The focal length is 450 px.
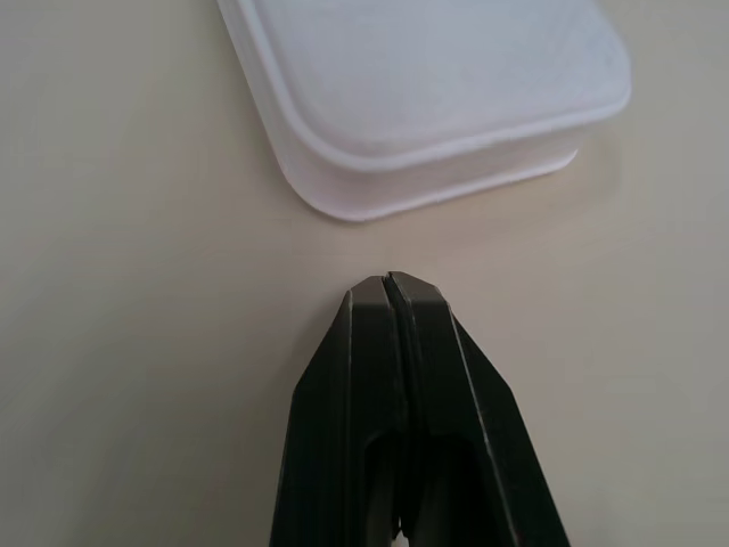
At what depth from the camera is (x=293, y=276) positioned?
10.1 centimetres

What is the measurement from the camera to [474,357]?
0.066 metres

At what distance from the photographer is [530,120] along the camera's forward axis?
0.307ft

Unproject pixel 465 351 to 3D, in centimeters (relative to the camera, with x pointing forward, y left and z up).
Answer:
(6.7, -1.6, -1.2)

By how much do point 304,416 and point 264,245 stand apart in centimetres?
5.4

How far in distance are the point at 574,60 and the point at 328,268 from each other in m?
0.072

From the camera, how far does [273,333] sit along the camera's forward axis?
9.4cm

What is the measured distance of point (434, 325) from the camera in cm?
7.0

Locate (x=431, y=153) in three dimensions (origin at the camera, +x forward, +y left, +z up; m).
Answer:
(0.087, -0.014, 0.023)

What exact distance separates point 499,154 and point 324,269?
4.6 cm

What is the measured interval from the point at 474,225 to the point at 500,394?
0.060 m

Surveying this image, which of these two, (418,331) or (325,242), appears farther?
(325,242)

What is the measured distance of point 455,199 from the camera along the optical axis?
114mm

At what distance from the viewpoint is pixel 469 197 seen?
11.5 cm

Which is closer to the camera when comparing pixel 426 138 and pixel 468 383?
pixel 468 383

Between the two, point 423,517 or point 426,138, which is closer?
point 423,517

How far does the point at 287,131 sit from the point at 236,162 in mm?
21

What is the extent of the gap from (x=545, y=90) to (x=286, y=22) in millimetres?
59

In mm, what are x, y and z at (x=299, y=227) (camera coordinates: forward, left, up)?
(106, 14, 11)

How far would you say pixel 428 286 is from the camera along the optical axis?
0.256 feet

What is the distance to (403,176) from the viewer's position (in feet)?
0.300
